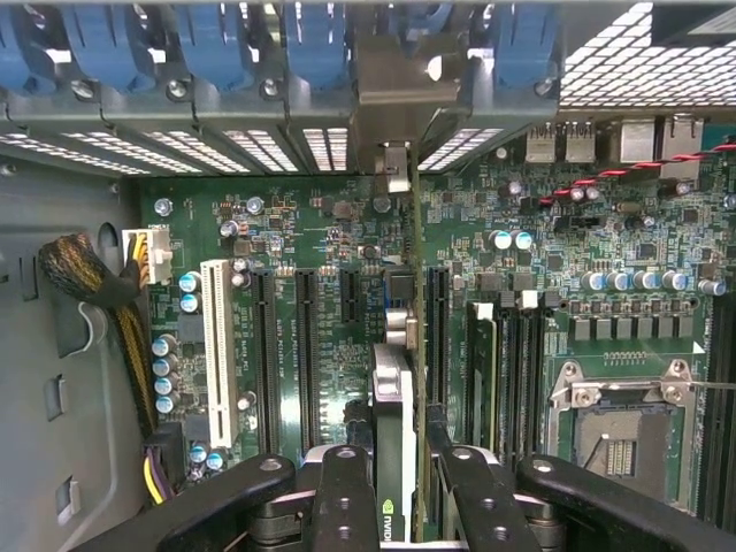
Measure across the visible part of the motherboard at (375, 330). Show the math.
Physical size ≈ 27.5 cm
Endpoints: (150, 328), (710, 334)
Size in pixels = √((710 - 150)² + (334 - 328)²) = 560 px
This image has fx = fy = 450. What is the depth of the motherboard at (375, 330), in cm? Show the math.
Distance = focal length · physical size / size in pixels = 450 · 27.5 / 560 = 22.1 cm
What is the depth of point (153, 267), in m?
0.188
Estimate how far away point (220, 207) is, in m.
0.208
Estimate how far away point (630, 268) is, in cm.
22.0
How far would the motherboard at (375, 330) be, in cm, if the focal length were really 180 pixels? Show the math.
Distance = focal length · physical size / size in pixels = 180 · 27.5 / 560 = 8.8 cm
